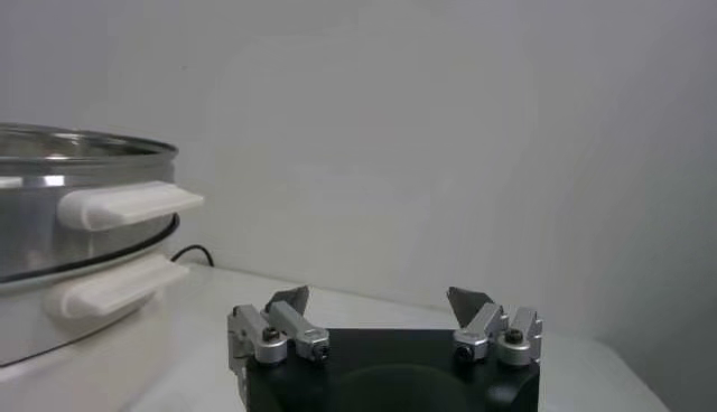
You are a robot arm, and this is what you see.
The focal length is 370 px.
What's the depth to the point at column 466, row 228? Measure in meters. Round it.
0.54 m
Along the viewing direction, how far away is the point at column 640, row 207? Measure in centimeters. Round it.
48 cm
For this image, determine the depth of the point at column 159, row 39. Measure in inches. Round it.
24 in
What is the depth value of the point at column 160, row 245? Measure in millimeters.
309 mm
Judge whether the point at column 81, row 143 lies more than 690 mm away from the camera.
no
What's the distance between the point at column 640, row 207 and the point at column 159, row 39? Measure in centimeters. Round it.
76 cm
